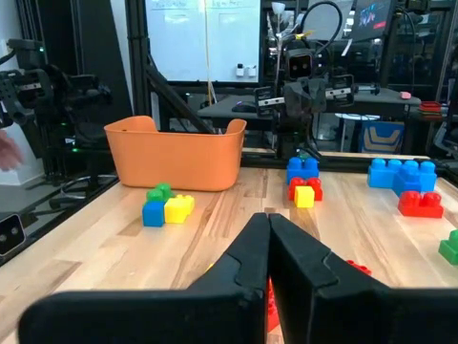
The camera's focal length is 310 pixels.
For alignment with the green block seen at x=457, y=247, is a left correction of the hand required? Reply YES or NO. NO
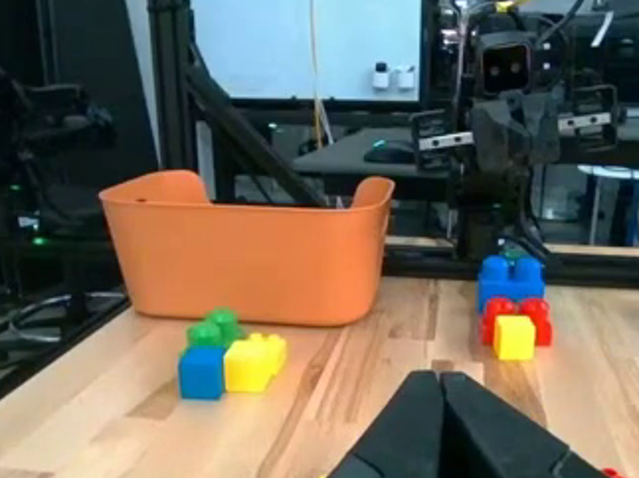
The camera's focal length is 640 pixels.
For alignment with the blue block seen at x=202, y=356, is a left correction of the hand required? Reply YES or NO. YES
